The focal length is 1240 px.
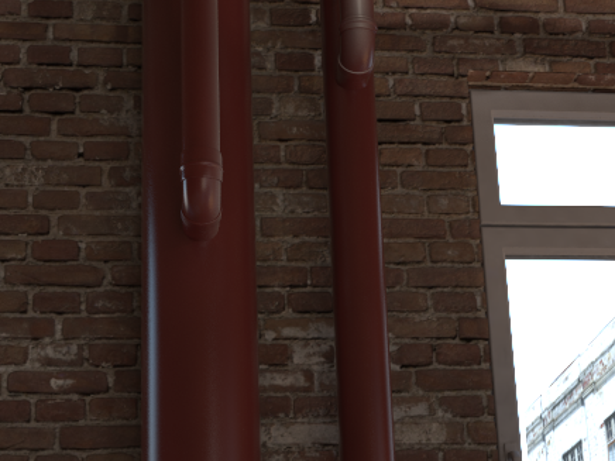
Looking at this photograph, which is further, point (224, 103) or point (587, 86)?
point (587, 86)

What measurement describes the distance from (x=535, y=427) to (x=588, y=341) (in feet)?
0.91

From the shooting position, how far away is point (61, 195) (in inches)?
121

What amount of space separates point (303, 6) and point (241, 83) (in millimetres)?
512

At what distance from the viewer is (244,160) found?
2.88m

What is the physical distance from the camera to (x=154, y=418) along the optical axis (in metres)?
2.60

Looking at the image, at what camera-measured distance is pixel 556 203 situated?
10.9 ft

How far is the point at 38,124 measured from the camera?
3.15 meters

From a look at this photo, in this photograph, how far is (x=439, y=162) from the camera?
3224 mm

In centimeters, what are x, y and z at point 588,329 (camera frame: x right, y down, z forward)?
(72, 25, 317)

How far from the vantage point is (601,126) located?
3.43 meters

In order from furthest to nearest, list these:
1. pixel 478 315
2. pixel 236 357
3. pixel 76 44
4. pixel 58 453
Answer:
pixel 76 44, pixel 478 315, pixel 58 453, pixel 236 357

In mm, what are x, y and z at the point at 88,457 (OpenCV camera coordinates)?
(-500, 517, 2818)

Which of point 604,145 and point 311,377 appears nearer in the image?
point 311,377

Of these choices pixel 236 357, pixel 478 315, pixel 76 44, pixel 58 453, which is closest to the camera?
pixel 236 357

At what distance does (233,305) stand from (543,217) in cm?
99

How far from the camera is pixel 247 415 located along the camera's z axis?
8.60ft

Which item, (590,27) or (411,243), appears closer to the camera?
(411,243)

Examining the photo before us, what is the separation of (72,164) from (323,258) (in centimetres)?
66

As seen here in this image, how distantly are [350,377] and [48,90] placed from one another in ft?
3.62

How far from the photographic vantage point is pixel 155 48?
2.96 m

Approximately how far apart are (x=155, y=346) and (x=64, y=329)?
0.37 m

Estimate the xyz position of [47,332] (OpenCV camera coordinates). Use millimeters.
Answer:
(-608, 239, 2930)
